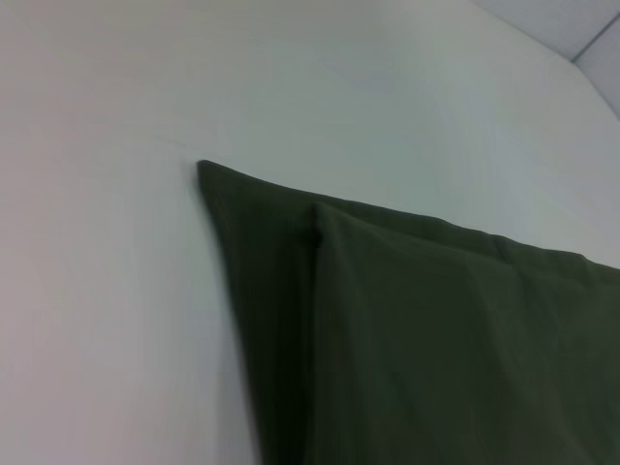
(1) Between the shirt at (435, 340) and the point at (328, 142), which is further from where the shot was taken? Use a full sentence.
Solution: Depth comparison of the point at (328, 142) and the shirt at (435, 340): the farther is the point at (328, 142).
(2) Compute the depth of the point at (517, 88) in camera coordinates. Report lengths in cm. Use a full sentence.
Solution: The point at (517, 88) sits 76.3 centimeters from the camera.
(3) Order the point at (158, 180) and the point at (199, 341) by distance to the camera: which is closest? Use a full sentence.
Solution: Between the point at (158, 180) and the point at (199, 341), the lens is nearest to the point at (199, 341).
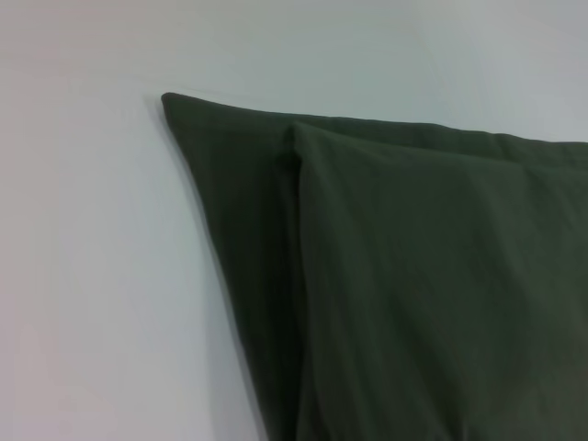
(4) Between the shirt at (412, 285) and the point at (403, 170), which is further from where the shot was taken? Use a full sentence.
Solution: Depth comparison of the point at (403, 170) and the shirt at (412, 285): the farther is the point at (403, 170).
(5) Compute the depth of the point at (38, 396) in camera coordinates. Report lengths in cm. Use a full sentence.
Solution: The point at (38, 396) sits 17.9 centimeters from the camera.
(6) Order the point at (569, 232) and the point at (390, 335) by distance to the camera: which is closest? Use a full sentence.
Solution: Between the point at (569, 232) and the point at (390, 335), the lens is nearest to the point at (390, 335).
